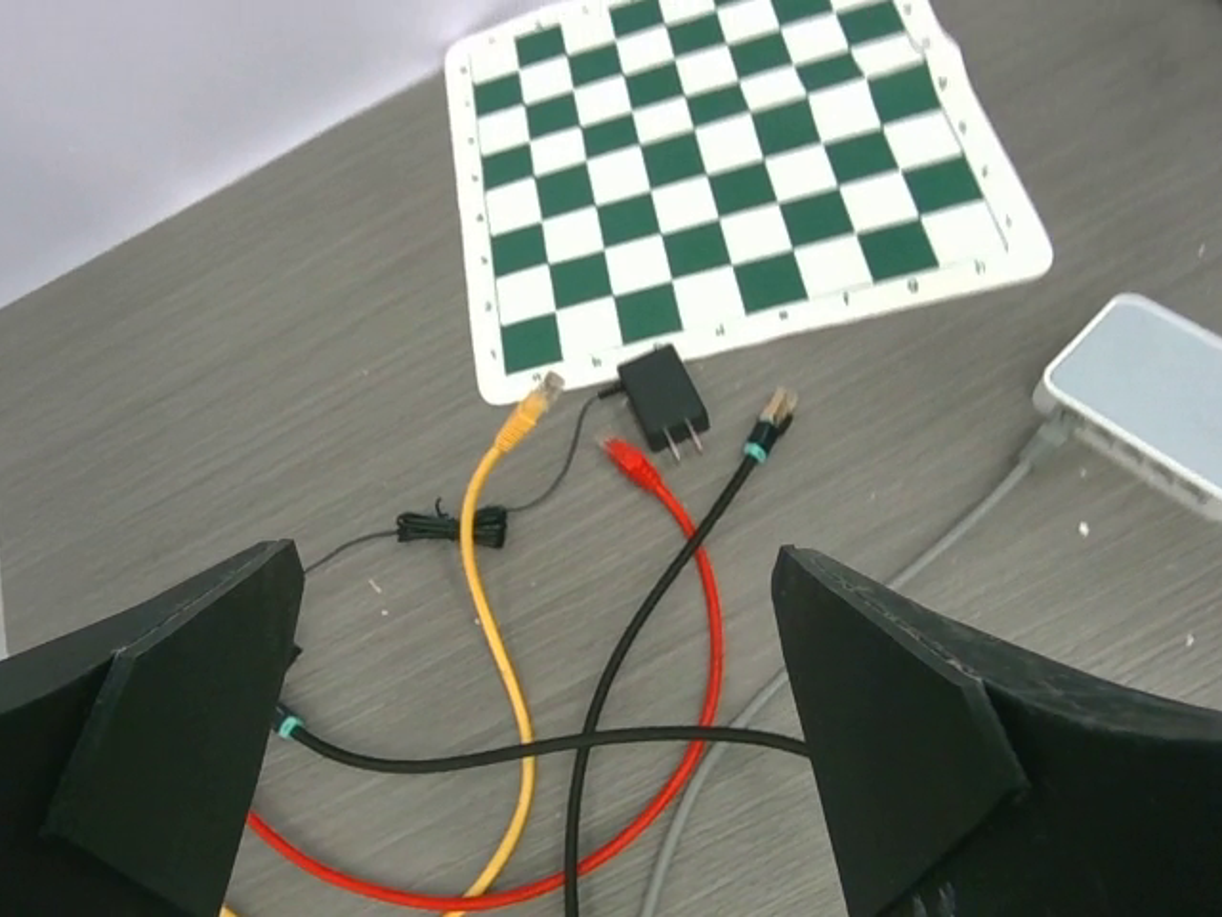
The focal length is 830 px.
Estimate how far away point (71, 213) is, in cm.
63.4
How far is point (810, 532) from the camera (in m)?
0.424
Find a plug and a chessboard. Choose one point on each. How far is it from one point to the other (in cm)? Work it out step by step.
Plug: at (665, 402), depth ≈ 44.7 cm
Chessboard: at (737, 182), depth ≈ 52.2 cm
Difference across the image ≈ 15.5 cm
Depth difference = 52.2 − 44.7 = 7.5 cm
Total distance = √(difference across the image² + depth difference²) = √(15.5² + 7.5²) = 17.2 cm
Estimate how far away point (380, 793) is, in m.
0.425
